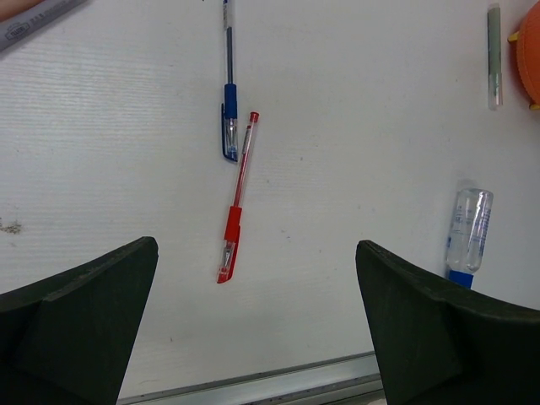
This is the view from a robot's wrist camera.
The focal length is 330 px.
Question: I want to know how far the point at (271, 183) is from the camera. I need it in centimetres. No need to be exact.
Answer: 29 centimeters.

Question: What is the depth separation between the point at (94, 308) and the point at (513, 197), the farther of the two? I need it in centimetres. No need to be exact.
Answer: 30 centimeters.

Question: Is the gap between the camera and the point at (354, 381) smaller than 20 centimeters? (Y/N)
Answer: N.

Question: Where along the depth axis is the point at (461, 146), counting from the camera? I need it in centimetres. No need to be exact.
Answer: 37 centimeters.

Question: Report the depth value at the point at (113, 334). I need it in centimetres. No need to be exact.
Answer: 11 centimeters.

